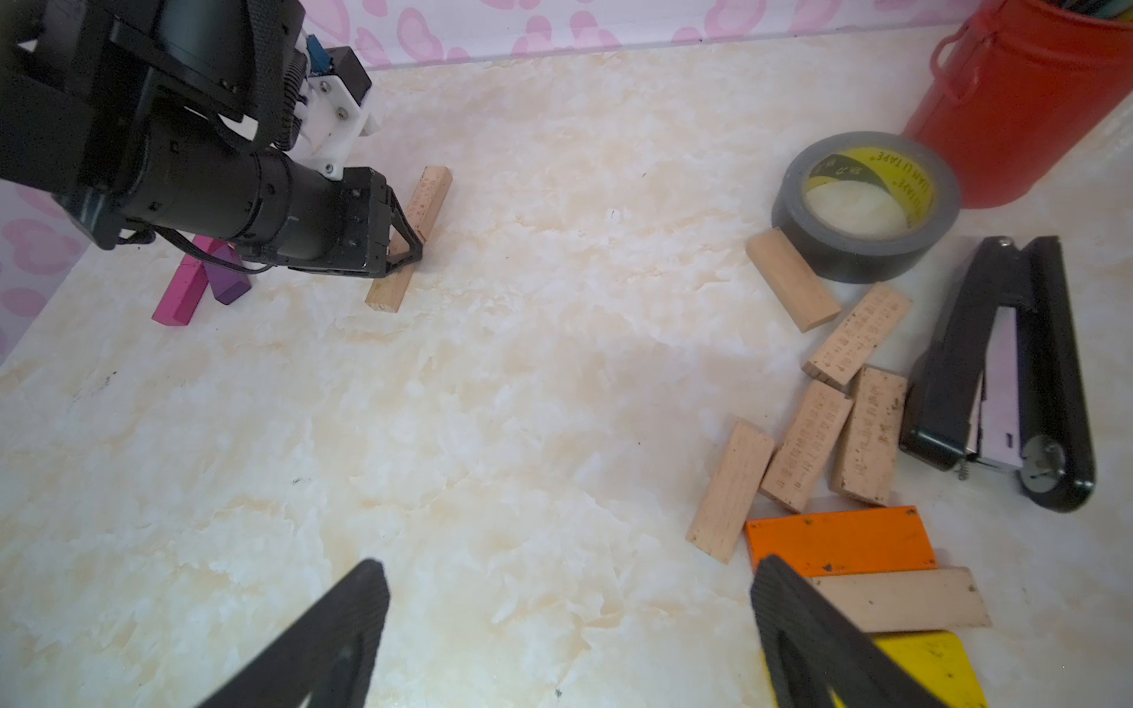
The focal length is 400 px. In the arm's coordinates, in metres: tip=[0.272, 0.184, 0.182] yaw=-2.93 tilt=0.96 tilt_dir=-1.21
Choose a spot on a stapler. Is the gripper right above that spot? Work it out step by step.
Stapler: pixel (1004, 367)
Going straight down, the gripper lands at: (620, 579)
Error right in the image ≈ 0.227 m
Error up in the image ≈ 0.103 m
Image right, in the arm's axes = (cos(yaw), sin(yaw)) = (cos(-2.93), sin(-2.93)) = (-0.978, -0.210)
Image up, in the arm's axes = (-sin(yaw), cos(yaw)) = (0.210, -0.978)
Move = error right × image right + error up × image up = 0.227 × (-0.978, -0.210) + 0.103 × (0.210, -0.978) = (-0.200, -0.148) m
Target = tip + move = (0.272, 0.184) + (-0.200, -0.148) = (0.072, 0.036) m
Length of the move = √((-0.200)² + (-0.148)²) = 0.249 m
Lined up (within 0.02 m)? 0.249 ≥ 0.02, so no
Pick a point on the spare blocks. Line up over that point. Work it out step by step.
Spare blocks: pixel (804, 441)
Going straight down, the gripper lands at: (620, 579)
Error right in the image ≈ 0.118 m
Error up in the image ≈ 0.071 m
Image right, in the arm's axes = (cos(yaw), sin(yaw)) = (cos(-2.93), sin(-2.93)) = (-0.978, -0.210)
Image up, in the arm's axes = (-sin(yaw), cos(yaw)) = (0.210, -0.978)
Move = error right × image right + error up × image up = 0.118 × (-0.978, -0.210) + 0.071 × (0.210, -0.978) = (-0.100, -0.094) m
Target = tip + move = (0.272, 0.184) + (-0.100, -0.094) = (0.172, 0.090) m
Length of the move = √((-0.100)² + (-0.094)²) = 0.137 m
Lined up before moving (within 0.02 m)? 0.137 ≥ 0.02, so no
